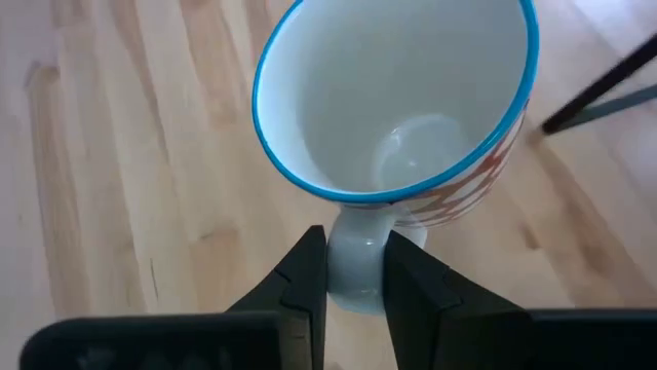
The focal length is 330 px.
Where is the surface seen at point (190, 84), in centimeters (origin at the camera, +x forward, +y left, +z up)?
(32.1, 13.1, 9.5)

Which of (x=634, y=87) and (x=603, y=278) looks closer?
(x=603, y=278)

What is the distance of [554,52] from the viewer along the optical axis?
0.984 ft

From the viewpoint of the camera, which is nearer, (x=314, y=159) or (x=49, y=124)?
(x=314, y=159)

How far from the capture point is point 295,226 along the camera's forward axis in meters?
0.276

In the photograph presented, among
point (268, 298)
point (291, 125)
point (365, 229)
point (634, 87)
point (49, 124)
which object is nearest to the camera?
point (268, 298)

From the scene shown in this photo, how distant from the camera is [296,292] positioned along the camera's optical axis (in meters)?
0.064

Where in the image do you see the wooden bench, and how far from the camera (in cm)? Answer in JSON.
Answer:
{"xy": [124, 154], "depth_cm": 30.6}

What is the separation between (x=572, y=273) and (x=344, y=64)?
24.3 cm

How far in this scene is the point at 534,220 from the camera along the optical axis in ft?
0.859

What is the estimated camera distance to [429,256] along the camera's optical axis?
84 millimetres

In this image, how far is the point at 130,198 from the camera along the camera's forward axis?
0.964ft

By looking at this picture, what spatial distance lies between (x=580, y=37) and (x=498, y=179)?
161mm

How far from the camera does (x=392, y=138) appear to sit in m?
0.144

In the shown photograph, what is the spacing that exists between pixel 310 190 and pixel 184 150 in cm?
24.4

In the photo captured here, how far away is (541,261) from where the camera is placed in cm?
25.4

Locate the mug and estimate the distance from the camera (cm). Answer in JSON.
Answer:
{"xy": [399, 98], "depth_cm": 13.8}

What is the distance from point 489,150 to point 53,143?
15.02 inches

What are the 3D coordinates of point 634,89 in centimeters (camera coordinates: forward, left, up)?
(28.4, -26.4, 8.0)
